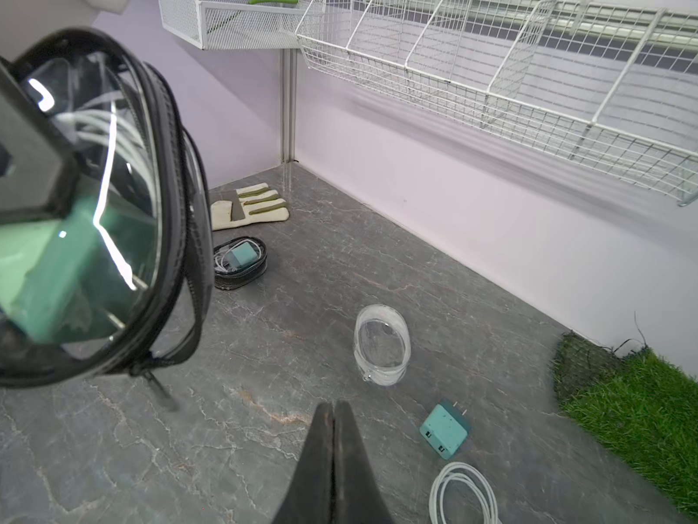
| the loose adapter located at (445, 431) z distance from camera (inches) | 13.9 |
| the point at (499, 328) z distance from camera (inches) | 20.3 |
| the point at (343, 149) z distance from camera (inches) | 29.1 |
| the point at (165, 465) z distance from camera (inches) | 11.9 |
